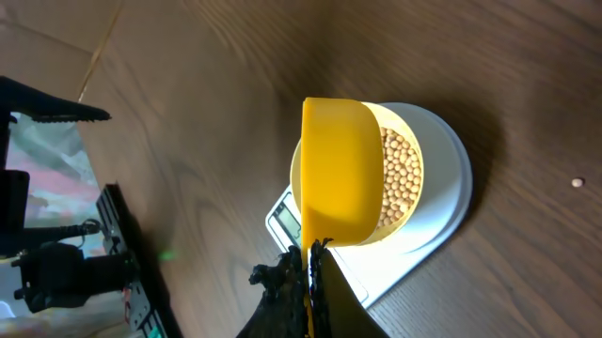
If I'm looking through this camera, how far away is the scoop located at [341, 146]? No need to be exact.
approx. 5 inches
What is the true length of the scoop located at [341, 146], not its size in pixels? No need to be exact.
approx. 2 inches
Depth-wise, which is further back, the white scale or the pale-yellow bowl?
the white scale
